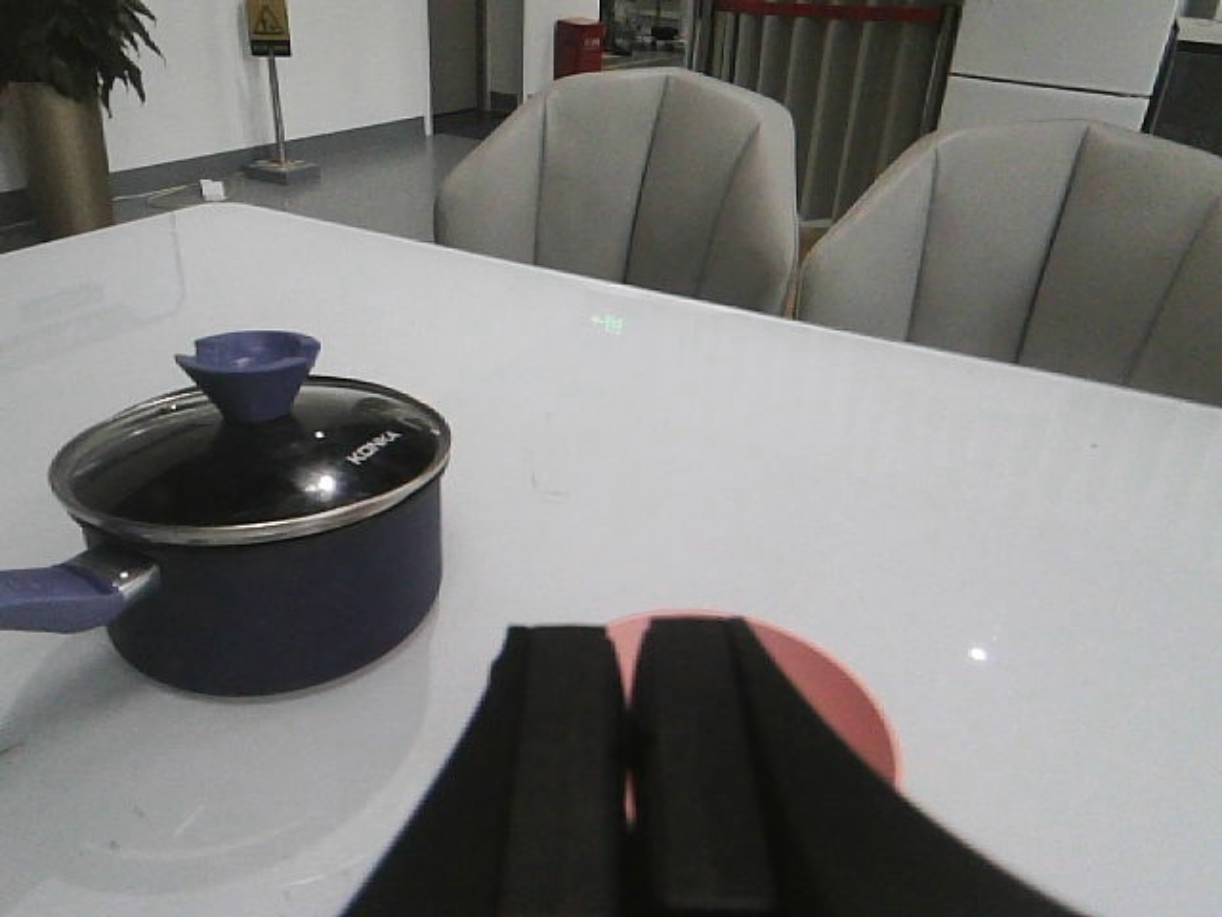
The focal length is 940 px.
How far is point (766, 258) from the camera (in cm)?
109.3
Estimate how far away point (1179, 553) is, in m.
0.578
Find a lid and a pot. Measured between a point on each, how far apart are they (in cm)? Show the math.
Lid: at (172, 472), depth ≈ 39.7 cm
Pot: at (256, 507), depth ≈ 38.2 cm
Offset in the image plane ≈ 4.2 cm
Depth offset = 39.7 − 38.2 = 1.5 cm
Distance = √(offset in the image plane² + depth offset²) = √(4.2² + 1.5²) = 4.5 cm
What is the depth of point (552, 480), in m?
0.608
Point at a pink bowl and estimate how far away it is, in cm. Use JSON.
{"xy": [821, 679], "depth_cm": 38.7}
